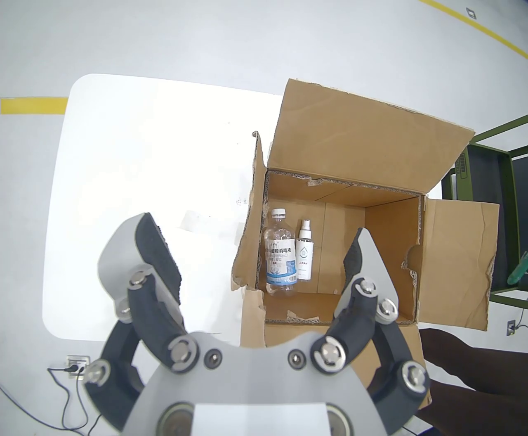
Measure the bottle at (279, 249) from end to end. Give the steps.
Real size ~ 17.5 cm
Edges: (277, 208), (282, 293)
Size in the image = sqrt((282 - 277)**2 + (293 - 208)**2) = 85 px
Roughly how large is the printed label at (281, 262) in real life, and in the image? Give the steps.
Real size ~ 9.0 cm
Edges: (280, 240), (282, 285)
Size in the image = sqrt((282 - 280)**2 + (285 - 240)**2) = 45 px
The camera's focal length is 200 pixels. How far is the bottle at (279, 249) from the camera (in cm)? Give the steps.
Depth = focal length * real size / size in the image = 200 * 17.5 / 85 = 41.2 cm
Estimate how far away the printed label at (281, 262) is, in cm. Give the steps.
Depth = focal length * real size / size in the image = 200 * 9.0 / 45 = 40.0 cm
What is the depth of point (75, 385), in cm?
83.9
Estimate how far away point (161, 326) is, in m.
0.066
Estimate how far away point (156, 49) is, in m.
1.056
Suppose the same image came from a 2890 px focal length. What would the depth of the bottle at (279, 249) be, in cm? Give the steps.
Depth = focal length * real size / size in the image = 2890 * 17.5 / 85 = 595.0 cm
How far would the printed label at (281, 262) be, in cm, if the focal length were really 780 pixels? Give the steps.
Depth = focal length * real size / size in the image = 780 * 9.0 / 45 = 156.0 cm
